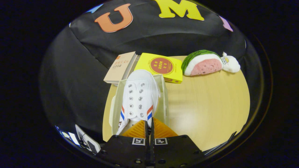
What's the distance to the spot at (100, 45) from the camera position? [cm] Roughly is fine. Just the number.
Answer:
43
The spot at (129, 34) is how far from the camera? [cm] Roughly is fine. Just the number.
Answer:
37
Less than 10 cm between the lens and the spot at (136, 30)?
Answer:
no
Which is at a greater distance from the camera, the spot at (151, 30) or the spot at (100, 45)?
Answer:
spot at (100, 45)
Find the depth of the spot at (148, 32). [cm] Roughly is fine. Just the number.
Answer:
35
